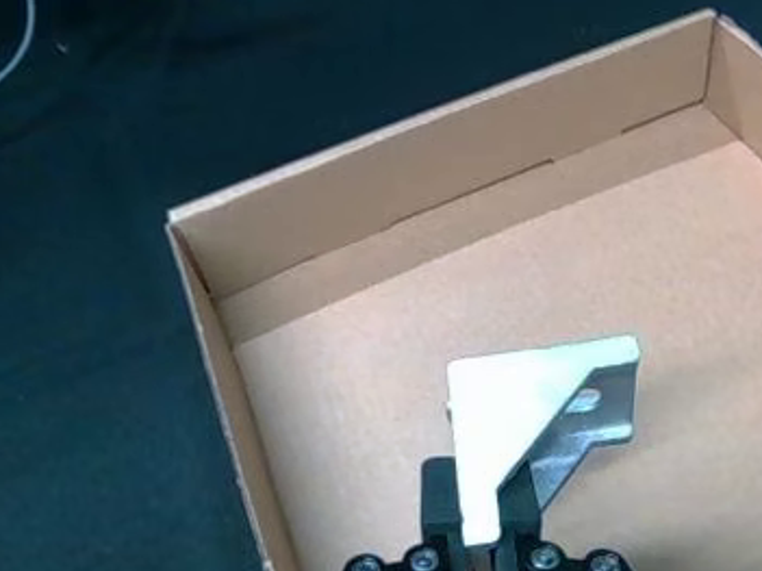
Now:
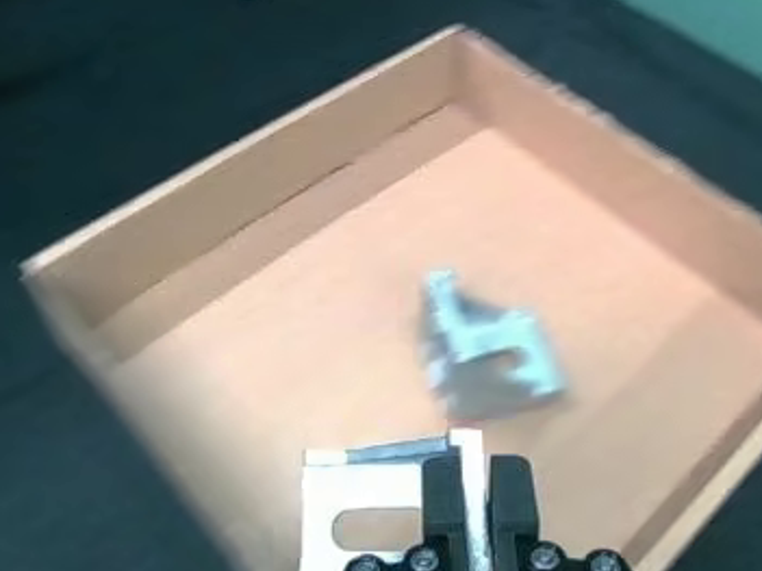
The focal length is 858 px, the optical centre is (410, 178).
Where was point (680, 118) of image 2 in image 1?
out of view
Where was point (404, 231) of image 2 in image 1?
[600, 251]
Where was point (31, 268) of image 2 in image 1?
[170, 220]
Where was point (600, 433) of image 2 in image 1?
out of view
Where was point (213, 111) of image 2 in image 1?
[425, 83]
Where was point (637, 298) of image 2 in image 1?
out of view
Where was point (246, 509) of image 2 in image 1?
[326, 536]
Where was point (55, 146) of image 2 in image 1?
[260, 100]
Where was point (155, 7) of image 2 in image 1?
out of view
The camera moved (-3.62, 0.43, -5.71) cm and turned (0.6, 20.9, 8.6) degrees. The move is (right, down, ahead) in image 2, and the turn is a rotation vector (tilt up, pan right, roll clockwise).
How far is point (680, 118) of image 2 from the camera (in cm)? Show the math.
Same point in image 1: out of view, so can't triangulate
Depth ≈ 39.9 cm
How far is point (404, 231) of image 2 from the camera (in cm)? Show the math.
Same point in image 1: (600, 251)
Lens distortion: small
With the camera's turn undone = (600, 251) rotated by (-0.6, -20.9, -8.6) degrees = (294, 254)
Disparity in x = 294 - 404 = -110 px
Pixels from centre = 294 - 410 = -116 px
Depth = (focal length * move right - pixels from centre * move ahead) / disparity = (858 * (-3.62) - (-116) * (-5.71)) / (-110) = (-3105.96 - 662.36) / (-110) = -3768.32 / (-110) = 34.3 cm
